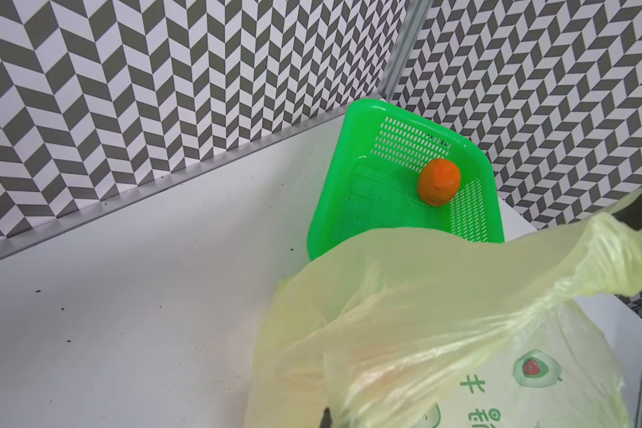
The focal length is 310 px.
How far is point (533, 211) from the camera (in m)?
0.69
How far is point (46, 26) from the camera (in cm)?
27.0
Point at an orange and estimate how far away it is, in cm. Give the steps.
Pixel: (439, 178)
Edge pixels: (422, 169), (455, 194)
Size in pixels = √((455 - 422)² + (194 - 169)²) = 41 px
Actual size ≈ 6.7 cm
Depth = focal length · actual size / size in pixels = 310 · 6.7 / 41 = 50.7 cm
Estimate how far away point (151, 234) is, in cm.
41.7
